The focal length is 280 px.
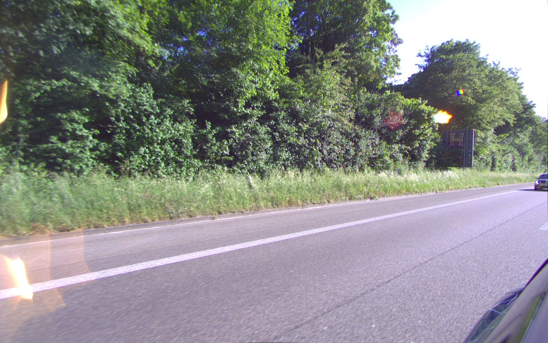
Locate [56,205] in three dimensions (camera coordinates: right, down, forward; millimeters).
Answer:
(-4875, 813, 6467)

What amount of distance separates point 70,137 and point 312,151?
1179cm

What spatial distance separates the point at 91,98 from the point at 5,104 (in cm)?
258

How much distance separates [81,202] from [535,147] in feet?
296

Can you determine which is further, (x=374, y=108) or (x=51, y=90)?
(x=374, y=108)

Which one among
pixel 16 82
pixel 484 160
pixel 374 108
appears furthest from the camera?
pixel 484 160

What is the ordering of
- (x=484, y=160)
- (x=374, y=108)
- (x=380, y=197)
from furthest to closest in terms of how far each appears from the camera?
(x=484, y=160) → (x=374, y=108) → (x=380, y=197)

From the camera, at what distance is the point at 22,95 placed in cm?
904

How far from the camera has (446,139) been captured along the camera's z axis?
32751 millimetres

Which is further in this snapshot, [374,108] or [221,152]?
[374,108]

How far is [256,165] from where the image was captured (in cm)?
1419

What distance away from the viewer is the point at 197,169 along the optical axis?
12.8 metres

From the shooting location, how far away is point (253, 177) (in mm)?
12910

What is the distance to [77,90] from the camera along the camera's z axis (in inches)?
356

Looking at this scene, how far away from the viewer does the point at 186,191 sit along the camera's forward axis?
856cm

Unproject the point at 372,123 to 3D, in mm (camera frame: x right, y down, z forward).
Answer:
(7697, -3243, 21280)

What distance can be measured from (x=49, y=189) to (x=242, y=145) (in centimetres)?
779

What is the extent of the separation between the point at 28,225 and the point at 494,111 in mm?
44937

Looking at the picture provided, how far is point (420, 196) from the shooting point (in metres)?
16.2

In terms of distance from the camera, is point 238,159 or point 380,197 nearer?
point 238,159

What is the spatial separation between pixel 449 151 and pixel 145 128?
104 feet

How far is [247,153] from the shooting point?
1377cm

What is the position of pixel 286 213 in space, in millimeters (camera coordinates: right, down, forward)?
(533, 1428, 9360)
